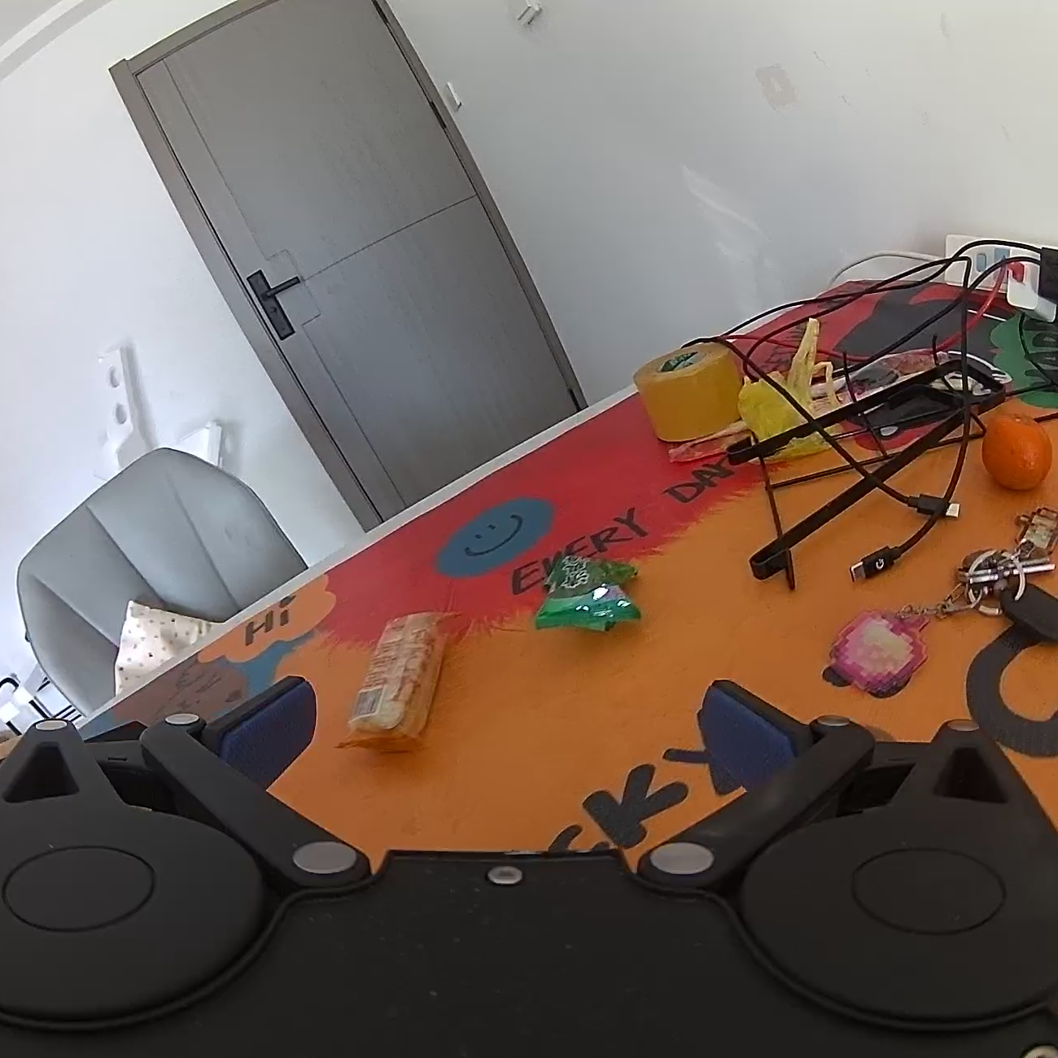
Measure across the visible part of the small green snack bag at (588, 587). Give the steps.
Real size ≈ 3.6 cm
Edge pixels: (587, 630), (589, 557)
Size in pixels = √((589 - 587)² + (630 - 557)²) = 73 px
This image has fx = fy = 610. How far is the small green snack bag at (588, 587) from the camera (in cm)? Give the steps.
Depth = focal length · real size / size in pixels = 610 · 3.6 / 73 = 30.1 cm
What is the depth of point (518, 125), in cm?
119.6
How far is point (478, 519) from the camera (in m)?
0.47
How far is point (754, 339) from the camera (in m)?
0.52
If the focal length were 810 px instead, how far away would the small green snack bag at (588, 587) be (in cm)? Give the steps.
Depth = focal length · real size / size in pixels = 810 · 3.6 / 73 = 39.9 cm
